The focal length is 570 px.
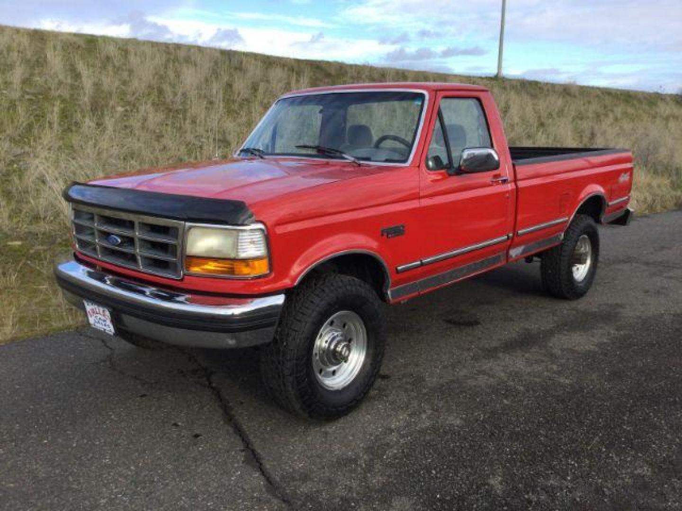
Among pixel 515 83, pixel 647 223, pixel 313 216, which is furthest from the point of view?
pixel 515 83

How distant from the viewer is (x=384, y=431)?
10.3ft

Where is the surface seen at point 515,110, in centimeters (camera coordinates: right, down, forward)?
(593, -492, 1945)

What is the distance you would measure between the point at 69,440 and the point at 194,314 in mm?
1070

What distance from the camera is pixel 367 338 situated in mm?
3414

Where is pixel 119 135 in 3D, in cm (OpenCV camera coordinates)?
(-404, -219, 1048)

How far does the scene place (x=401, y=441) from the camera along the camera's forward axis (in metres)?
3.04

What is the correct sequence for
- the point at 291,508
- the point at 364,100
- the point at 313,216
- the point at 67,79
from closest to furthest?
1. the point at 291,508
2. the point at 313,216
3. the point at 364,100
4. the point at 67,79

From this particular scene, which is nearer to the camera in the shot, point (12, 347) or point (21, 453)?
point (21, 453)

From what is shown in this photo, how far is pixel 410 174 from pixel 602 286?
339cm

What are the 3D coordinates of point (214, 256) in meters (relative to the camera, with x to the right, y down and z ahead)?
(-0.61, 0.01, 2.78)

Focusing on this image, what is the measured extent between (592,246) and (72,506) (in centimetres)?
496

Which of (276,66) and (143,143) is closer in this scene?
(143,143)

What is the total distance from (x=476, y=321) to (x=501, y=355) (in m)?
0.76

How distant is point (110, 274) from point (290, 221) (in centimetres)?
118

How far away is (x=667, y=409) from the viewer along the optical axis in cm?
336

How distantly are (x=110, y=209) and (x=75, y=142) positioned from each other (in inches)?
300

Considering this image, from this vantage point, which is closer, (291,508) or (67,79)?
(291,508)

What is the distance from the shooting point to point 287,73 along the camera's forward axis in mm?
17734

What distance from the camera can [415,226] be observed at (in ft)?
11.8

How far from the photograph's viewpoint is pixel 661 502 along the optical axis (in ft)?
8.39

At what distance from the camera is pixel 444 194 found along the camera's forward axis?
3.82 m

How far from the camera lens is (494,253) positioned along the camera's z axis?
445cm
